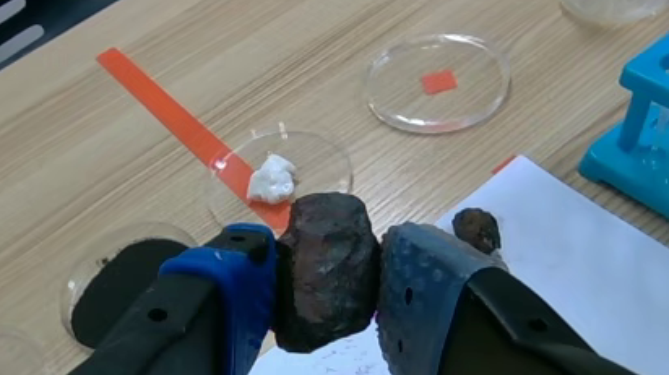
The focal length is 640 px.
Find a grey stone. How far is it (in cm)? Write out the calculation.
Location: (327, 288)
Endpoints: (278, 270), (379, 276)
Size in the image = √((379 − 278)² + (276 − 270)²) = 101 px
True size ≈ 2.0 cm
Depth = focal length × true size ÷ size in the image = 640 × 2.0 ÷ 101 = 12.7 cm
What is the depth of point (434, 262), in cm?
11.1
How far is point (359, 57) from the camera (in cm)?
45.6
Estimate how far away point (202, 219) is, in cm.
39.5
